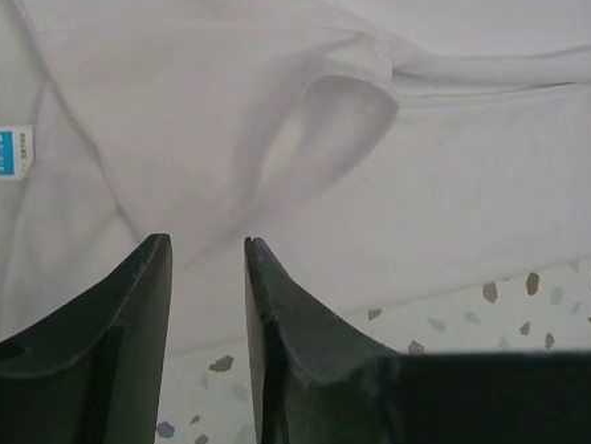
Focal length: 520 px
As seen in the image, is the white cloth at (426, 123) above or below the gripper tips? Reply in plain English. The white cloth at (426, 123) appears above the gripper tips in the image.
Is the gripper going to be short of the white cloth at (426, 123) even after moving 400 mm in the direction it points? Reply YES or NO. NO
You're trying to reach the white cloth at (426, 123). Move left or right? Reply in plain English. In the photo, the white cloth at (426, 123) is found to the right of the gripper.
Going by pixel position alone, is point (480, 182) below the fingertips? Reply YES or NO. NO.
